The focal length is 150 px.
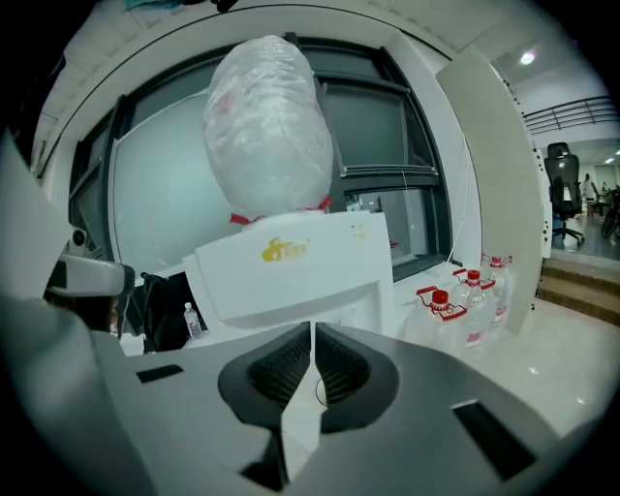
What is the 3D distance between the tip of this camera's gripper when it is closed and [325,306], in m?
0.128

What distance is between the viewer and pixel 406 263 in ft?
3.613

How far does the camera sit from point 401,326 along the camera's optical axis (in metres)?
0.553

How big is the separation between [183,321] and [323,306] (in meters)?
0.925

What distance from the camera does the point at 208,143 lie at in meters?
0.183

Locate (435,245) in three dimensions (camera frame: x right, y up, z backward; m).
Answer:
(1.183, 0.021, -1.150)

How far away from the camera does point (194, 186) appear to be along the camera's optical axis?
745 mm

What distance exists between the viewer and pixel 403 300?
28.48 inches

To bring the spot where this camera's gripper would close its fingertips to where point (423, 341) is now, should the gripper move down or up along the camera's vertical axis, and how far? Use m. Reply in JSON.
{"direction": "down", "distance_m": 0.314}

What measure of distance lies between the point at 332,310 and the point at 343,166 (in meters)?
0.814

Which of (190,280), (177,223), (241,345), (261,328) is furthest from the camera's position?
(177,223)

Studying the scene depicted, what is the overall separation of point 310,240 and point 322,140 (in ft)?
0.563

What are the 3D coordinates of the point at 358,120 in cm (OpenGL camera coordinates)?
(37.3, 99.6, -90.2)

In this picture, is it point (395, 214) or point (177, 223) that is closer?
point (177, 223)

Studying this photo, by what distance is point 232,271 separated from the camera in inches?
7.08

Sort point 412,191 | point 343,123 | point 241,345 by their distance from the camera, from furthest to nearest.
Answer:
point 412,191, point 343,123, point 241,345

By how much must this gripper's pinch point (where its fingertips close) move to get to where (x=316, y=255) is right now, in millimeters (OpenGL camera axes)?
(14, 43, -89)

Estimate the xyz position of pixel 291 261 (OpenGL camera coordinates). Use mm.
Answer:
(-26, -17, -190)

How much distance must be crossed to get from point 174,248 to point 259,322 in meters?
1.008

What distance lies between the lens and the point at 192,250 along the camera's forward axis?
2.615 ft

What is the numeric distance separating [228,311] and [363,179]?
3.011ft

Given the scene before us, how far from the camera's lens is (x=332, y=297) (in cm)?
22.2

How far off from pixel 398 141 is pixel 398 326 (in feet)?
4.690

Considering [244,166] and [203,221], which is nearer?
[244,166]

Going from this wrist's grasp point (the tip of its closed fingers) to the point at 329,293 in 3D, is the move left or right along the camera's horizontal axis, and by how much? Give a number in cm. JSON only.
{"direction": "right", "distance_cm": 3.4}

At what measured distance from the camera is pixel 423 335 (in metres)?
0.439

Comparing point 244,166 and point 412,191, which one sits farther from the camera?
point 412,191
